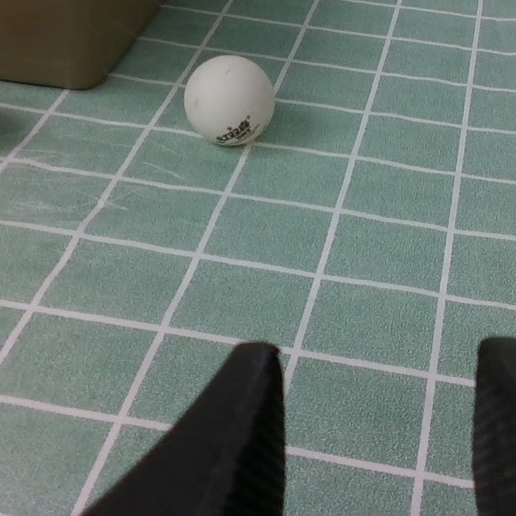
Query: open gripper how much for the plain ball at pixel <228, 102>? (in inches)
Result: 1.6 in.
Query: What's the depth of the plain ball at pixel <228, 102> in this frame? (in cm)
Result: 39.2 cm.
